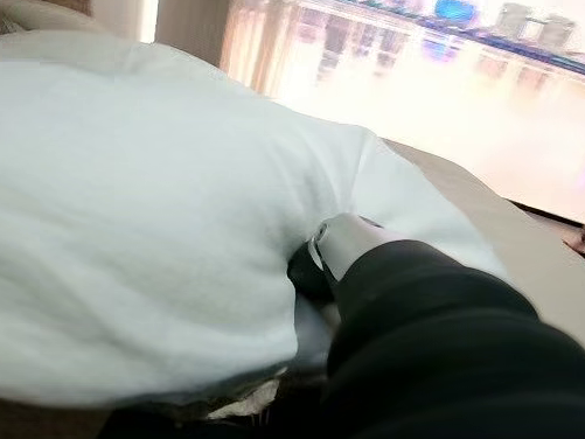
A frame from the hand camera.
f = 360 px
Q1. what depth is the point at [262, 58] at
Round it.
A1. The camera is 2.77 meters from the point at [262, 58].

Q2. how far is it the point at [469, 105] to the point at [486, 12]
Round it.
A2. Looks like 0.57 meters.

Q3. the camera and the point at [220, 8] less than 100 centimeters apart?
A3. No.

